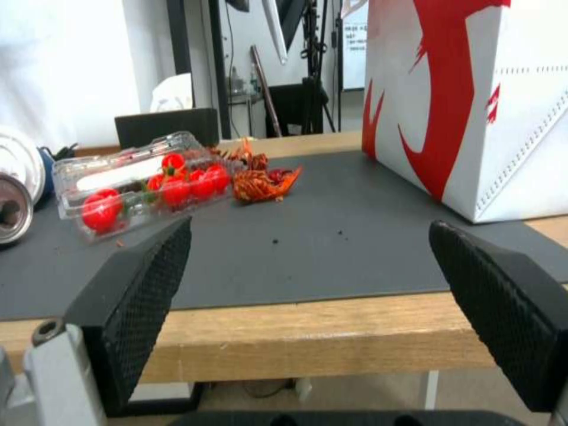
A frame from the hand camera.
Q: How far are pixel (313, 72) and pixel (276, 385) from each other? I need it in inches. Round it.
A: It's about 61 inches.
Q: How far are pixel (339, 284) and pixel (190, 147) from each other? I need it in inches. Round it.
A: It's about 15 inches.
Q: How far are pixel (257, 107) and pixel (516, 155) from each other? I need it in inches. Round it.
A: It's about 99 inches.
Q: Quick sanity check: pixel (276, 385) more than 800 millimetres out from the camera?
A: Yes
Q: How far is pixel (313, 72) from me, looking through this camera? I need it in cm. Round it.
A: That's 202 centimetres.
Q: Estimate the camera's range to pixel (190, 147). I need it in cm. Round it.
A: It's 50 centimetres away.
